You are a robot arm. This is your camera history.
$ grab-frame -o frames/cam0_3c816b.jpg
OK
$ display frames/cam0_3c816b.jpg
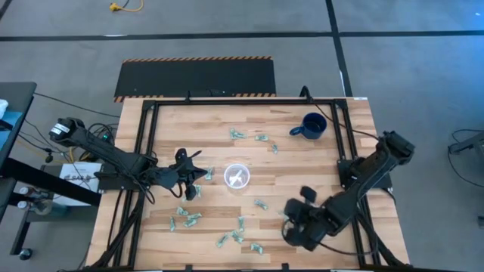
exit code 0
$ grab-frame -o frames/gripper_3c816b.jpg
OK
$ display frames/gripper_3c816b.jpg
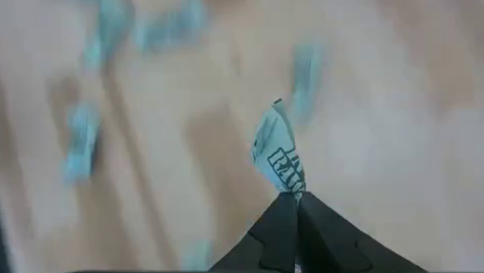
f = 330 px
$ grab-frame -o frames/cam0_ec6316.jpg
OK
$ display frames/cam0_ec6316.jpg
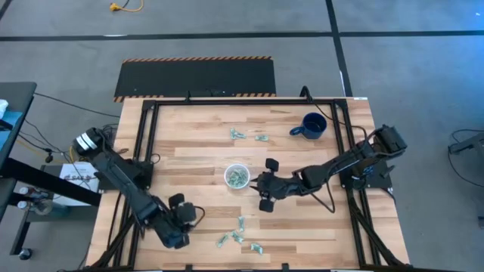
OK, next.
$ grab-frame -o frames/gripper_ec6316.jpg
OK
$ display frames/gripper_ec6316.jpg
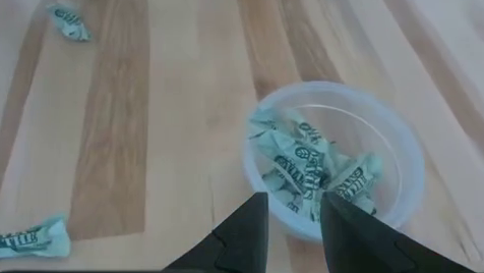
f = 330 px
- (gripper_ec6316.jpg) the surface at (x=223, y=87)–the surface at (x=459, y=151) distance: 8.0 inches
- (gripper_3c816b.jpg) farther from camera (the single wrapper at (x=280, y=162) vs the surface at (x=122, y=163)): the surface at (x=122, y=163)
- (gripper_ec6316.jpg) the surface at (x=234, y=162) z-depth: 9.5 inches
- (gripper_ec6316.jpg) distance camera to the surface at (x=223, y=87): 11.2 inches
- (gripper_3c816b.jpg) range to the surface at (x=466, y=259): 8.0 inches
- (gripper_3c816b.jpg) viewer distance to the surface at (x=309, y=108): 9.4 inches
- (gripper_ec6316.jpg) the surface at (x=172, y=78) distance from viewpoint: 11.3 inches
